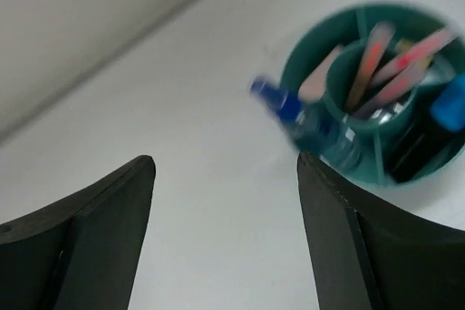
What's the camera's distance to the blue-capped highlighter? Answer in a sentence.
The camera is 24.6 centimeters from the blue-capped highlighter.

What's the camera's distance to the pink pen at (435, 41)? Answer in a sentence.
The camera is 20.3 centimeters from the pink pen at (435, 41).

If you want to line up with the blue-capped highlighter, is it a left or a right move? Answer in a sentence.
The answer is right.

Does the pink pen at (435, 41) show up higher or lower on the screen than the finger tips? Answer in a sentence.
The pink pen at (435, 41) is higher in the photo.

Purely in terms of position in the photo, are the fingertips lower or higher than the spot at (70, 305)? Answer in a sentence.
In the photo, the fingertips appear higher than the spot at (70, 305).

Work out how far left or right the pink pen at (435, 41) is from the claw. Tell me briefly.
Approximately 11.8 centimeters right.

